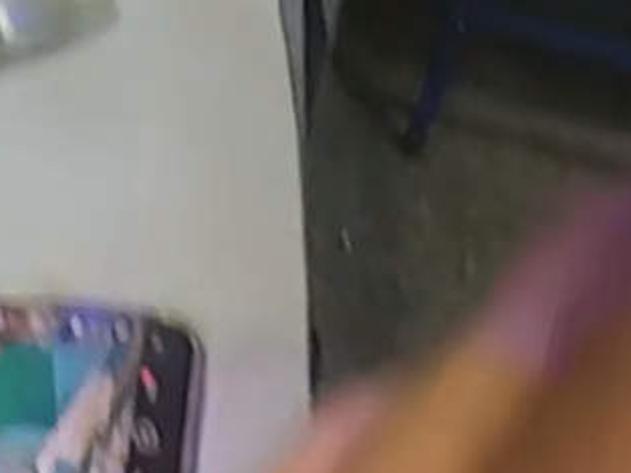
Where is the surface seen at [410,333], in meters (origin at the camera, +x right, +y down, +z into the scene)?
(0.101, 0.104, 1.356)

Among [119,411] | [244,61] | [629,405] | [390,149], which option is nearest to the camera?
[629,405]

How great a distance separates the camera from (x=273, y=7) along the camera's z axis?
1.508 ft

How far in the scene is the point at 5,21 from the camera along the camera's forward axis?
41.8 centimetres

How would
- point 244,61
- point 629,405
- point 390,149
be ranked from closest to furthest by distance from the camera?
1. point 629,405
2. point 244,61
3. point 390,149

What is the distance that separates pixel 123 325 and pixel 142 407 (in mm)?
26

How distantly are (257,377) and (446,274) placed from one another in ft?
3.516

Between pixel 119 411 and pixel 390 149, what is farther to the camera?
pixel 390 149

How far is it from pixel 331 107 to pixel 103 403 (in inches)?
42.91

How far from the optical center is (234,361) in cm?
35.4

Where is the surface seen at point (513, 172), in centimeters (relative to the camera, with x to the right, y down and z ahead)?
(24.2, -8.0, 156.3)

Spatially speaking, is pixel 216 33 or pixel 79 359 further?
pixel 216 33

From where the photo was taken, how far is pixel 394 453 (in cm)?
14.1

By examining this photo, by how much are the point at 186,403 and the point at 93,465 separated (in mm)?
31

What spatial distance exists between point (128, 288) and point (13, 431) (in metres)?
0.061

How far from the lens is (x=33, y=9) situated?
1.387 ft

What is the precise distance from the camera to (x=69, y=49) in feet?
1.372

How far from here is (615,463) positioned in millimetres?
127

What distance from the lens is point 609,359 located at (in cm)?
13.2

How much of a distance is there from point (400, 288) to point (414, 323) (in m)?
0.040

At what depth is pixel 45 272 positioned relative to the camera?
369 millimetres

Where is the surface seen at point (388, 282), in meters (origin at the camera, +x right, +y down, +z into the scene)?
(0.079, 0.050, 1.374)
